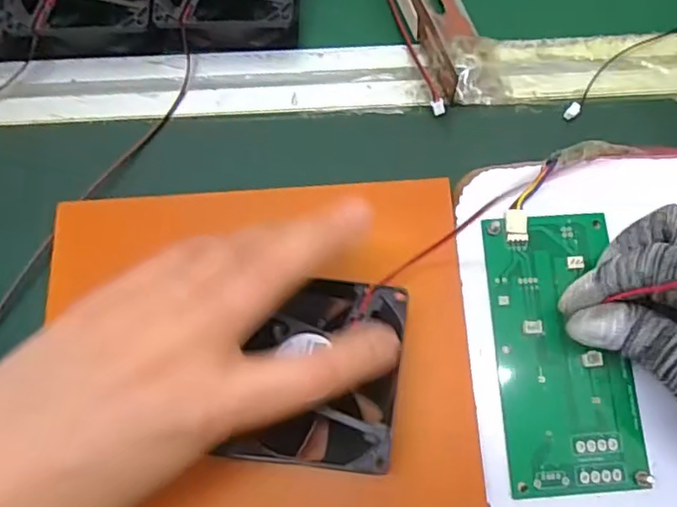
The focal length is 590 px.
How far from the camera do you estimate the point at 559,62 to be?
34.8 cm

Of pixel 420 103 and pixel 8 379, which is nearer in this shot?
pixel 8 379

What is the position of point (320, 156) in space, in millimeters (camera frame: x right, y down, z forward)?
(-9, -56, 346)

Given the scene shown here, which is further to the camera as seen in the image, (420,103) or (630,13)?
(630,13)

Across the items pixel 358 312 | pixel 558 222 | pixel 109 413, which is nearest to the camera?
pixel 109 413

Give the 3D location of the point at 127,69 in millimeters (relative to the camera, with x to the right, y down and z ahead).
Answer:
(-123, -110, 368)

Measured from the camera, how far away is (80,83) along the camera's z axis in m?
0.369

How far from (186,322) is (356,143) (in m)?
0.171

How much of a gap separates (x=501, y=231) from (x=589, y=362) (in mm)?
77

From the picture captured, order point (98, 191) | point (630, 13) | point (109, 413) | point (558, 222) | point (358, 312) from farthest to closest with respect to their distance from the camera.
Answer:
point (630, 13)
point (98, 191)
point (558, 222)
point (358, 312)
point (109, 413)

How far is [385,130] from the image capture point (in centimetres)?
34.6

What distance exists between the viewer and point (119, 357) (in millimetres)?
213

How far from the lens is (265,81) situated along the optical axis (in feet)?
1.187

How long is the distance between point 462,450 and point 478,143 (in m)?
0.176

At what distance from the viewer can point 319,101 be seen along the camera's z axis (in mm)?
353

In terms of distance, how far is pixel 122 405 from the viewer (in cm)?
20.6

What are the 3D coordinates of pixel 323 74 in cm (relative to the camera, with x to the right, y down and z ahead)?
(-0.7, -10.8, 35.9)

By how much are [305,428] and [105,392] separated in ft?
0.276

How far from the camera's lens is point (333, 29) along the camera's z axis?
0.406 m

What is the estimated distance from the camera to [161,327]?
216mm

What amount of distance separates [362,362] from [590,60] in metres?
0.247

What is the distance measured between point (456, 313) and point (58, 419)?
6.81 inches

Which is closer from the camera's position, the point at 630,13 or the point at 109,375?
the point at 109,375
